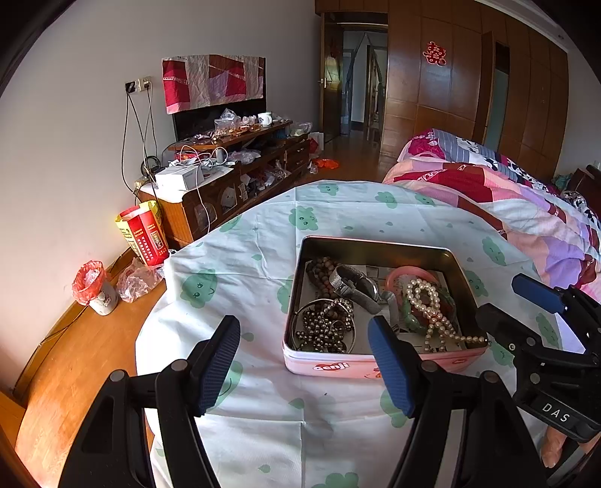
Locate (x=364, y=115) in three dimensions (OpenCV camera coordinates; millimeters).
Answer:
(1295, -2996, 4046)

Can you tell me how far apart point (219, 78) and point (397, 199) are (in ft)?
4.595

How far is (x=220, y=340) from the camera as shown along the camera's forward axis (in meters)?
0.091

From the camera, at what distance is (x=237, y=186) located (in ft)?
4.238

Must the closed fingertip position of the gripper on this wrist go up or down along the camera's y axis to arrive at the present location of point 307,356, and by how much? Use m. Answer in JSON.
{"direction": "down", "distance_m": 0.040}

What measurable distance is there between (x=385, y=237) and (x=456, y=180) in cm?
60.5

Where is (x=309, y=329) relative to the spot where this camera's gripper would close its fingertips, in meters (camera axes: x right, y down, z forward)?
(0.007, 0.034, 0.084)

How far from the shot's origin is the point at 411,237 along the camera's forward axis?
35.0cm

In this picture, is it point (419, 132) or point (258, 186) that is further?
point (419, 132)

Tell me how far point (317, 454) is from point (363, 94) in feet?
17.354

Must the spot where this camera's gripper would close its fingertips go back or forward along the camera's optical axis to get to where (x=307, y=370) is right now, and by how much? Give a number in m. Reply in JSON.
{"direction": "forward", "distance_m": 0.052}

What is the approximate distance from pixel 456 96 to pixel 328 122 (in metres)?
1.869

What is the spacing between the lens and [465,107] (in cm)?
179.2

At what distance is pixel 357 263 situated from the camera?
29.4cm

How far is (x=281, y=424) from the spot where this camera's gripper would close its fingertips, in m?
0.099

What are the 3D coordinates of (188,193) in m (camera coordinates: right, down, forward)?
(-0.518, -0.293, 0.929)

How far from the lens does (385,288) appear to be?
0.263 m

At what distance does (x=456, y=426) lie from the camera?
13.4 cm

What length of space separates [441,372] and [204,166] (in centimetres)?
128.9

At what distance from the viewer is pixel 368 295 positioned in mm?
236

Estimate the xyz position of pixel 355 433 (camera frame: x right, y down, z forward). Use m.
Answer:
(0.043, 0.143, 0.146)

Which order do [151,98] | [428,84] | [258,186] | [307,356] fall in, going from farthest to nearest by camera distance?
1. [428,84]
2. [258,186]
3. [151,98]
4. [307,356]

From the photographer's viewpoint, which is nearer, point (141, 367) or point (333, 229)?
point (141, 367)

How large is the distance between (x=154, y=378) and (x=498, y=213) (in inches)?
33.91

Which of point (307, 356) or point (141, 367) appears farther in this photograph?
point (141, 367)

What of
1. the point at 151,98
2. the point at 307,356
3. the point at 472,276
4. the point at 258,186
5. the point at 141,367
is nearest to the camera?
the point at 307,356

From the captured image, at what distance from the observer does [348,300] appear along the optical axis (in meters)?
0.227
